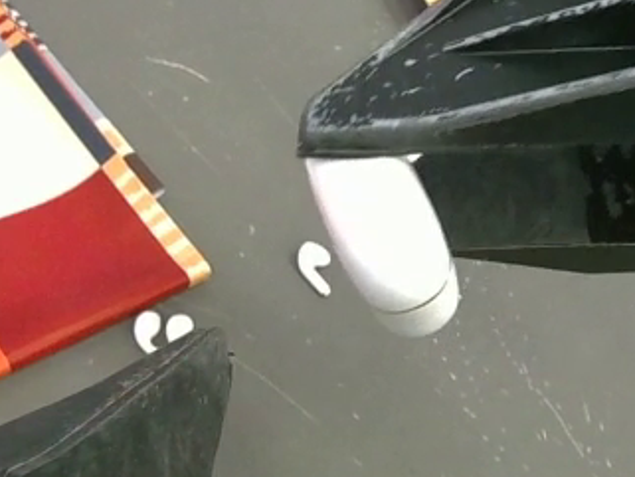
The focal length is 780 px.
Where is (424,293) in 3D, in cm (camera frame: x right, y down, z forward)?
(2.3, 1.2, 16.1)

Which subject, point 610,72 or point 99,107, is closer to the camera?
point 610,72

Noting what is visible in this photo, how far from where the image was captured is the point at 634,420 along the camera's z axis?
0.439 metres

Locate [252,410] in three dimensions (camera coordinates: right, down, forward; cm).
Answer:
(-3.1, 8.5, 38.9)

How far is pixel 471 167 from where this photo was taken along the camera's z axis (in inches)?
8.21

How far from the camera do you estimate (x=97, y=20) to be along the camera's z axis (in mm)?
527

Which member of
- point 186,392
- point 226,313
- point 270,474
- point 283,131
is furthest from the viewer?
point 283,131

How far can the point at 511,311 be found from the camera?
0.466 m

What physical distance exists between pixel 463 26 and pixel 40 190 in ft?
1.040

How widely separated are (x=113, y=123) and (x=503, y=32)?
355mm

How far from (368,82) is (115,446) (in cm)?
9.4

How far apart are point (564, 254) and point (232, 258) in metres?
0.268

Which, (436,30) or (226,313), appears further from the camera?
(226,313)

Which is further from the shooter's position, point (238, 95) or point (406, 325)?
point (238, 95)

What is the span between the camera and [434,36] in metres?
0.169

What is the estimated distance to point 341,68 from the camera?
562mm

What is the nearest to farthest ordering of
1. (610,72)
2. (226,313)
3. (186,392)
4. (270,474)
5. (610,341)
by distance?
(186,392), (610,72), (270,474), (226,313), (610,341)

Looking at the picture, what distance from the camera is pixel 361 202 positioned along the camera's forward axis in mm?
163

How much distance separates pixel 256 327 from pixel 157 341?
2.02 inches

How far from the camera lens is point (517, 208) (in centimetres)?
20.1

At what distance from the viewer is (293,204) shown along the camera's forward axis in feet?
1.556

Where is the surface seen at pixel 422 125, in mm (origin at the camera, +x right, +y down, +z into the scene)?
(22, -23, 159)

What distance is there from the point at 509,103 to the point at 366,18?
1.568 ft
